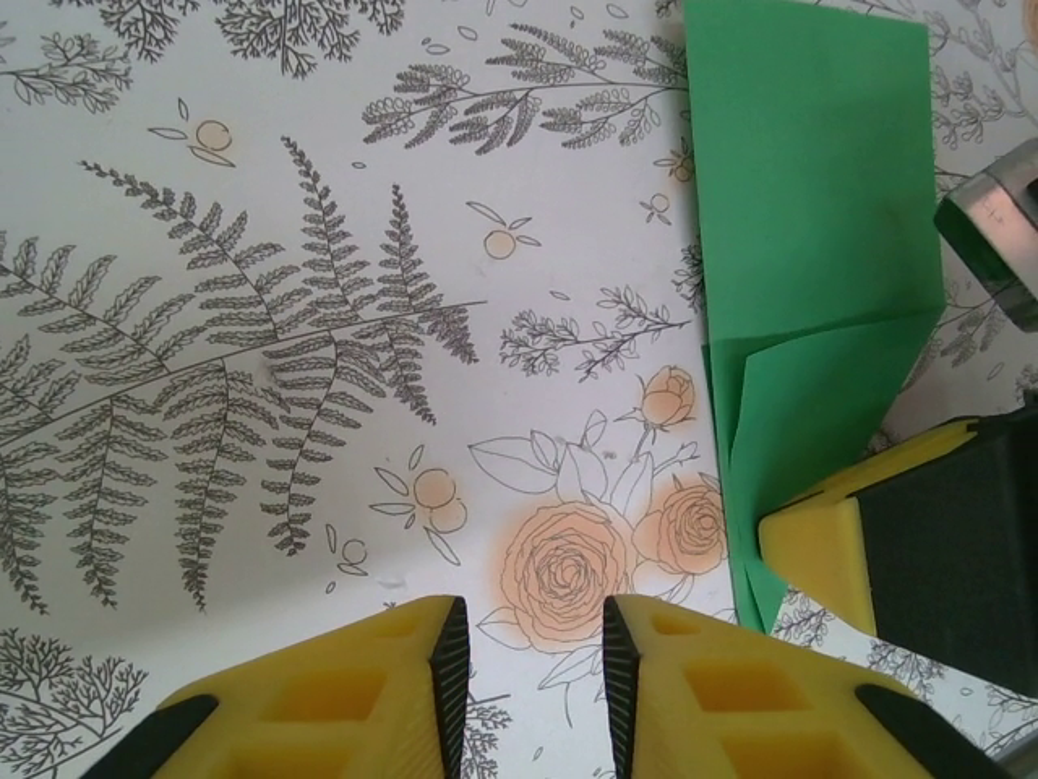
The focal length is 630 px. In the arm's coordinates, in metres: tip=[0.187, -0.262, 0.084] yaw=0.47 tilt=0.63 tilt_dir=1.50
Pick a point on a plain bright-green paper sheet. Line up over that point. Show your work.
Plain bright-green paper sheet: at (808, 96)
Where the gripper would land: (435, 547)
Offset right in the image ≈ 0.119 m
Offset up in the image ≈ 0.135 m
Image right, in the arm's axes = (cos(yaw), sin(yaw)) = (cos(0.47), sin(0.47)) = (0.892, 0.453)
Image up, in the arm's axes = (-sin(yaw), cos(yaw)) = (-0.453, 0.892)
Move = offset right × image right + offset up × image up = 0.119 × (0.892, 0.453) + 0.135 × (-0.453, 0.892) = (0.045, 0.174) m
New position = tip + move = (0.187, -0.262) + (0.045, 0.174) = (0.232, -0.088) m
Distance to move = √(0.045² + 0.174²) = 0.180 m
Lined up to begin with (within 0.02 m)? 0.180 ≥ 0.02, so no
